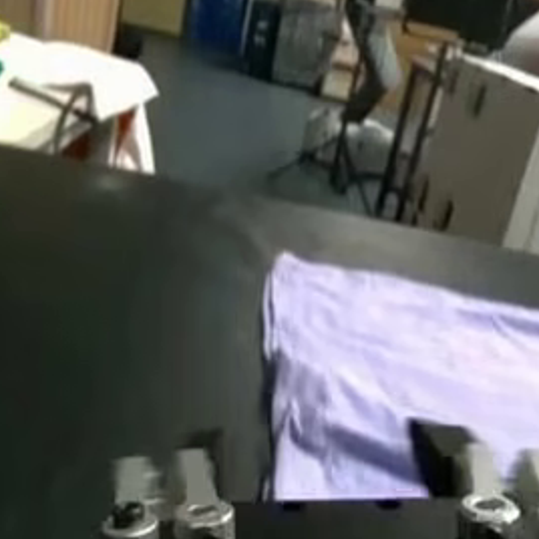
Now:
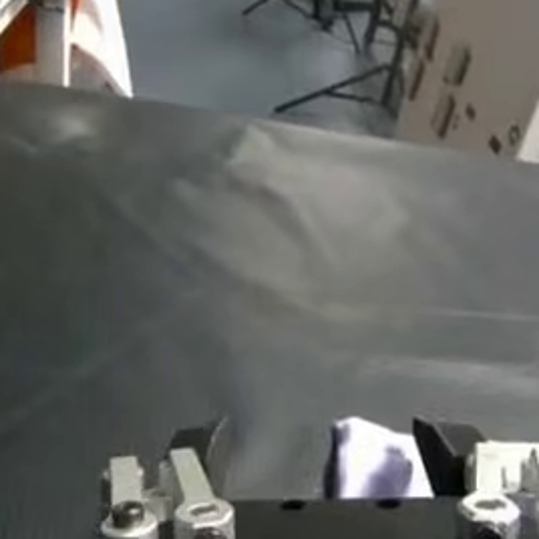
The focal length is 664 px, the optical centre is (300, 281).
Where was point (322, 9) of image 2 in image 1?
[338, 176]
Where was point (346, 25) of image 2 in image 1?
[360, 191]
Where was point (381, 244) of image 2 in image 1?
[302, 258]
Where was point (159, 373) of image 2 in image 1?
[142, 295]
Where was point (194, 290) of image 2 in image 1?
[171, 265]
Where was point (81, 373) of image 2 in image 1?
[94, 289]
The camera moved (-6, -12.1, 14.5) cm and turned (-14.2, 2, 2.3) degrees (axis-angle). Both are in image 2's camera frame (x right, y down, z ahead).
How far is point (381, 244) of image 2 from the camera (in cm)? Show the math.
Same point in image 1: (302, 258)
Lens distortion: small
With the camera's turn undone = (302, 258) rotated by (14.2, -2, -2.3) degrees = (274, 89)
Disparity in y = 89 − 244 = -155 px
Pixels from centre = 89 − 281 = -192 px
Depth = (focal length × move down − pixels from centre × move ahead) ÷ disparity = (664 × (-12.1) − (-192) × 14.5) ÷ (-155) = (-8034.4 − (-2784)) ÷ (-155) = -5250.4 ÷ (-155) = 33.9 cm
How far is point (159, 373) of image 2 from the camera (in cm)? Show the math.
Same point in image 1: (142, 295)
Lens distortion: small
With the camera's turn undone = (142, 295) rotated by (14.2, -2, -2.3) degrees = (110, 134)
Disparity in y = 134 − 373 = -239 px
Pixels from centre = 134 − 281 = -147 px
Depth = (focal length × move down − pixels from centre × move ahead) ÷ disparity = (664 × (-12.1) − (-147) × 14.5) ÷ (-239) = (-8034.4 − (-2131.5)) ÷ (-239) = -5902.9 ÷ (-239) = 24.7 cm
